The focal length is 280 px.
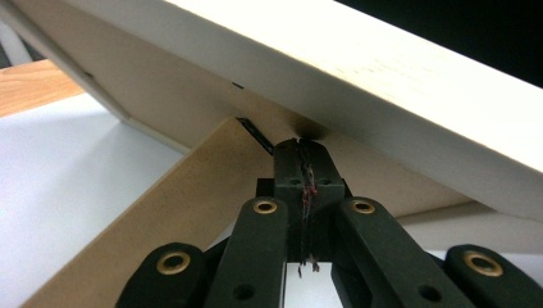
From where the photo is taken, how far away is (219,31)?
0.07m

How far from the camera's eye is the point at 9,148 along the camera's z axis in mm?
229

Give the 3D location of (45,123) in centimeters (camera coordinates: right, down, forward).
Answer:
(-20.5, -2.8, 25.0)

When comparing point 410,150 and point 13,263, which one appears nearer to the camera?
point 410,150

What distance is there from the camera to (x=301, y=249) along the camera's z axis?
8.5 cm

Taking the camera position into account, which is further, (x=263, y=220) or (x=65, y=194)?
(x=65, y=194)

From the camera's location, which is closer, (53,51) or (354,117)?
(354,117)

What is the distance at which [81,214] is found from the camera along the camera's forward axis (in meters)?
0.21

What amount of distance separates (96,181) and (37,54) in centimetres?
137.2

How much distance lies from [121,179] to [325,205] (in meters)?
0.21

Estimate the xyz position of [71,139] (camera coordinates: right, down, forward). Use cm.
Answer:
(-17.8, -1.3, 24.5)

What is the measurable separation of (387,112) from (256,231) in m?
0.04

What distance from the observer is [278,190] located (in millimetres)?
81

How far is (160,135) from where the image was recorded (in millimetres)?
257

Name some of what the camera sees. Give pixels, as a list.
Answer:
- fold-out stand (160, 217)

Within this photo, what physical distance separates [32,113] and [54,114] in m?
0.02

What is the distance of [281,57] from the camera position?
63mm

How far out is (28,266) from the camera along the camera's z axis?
0.18 m
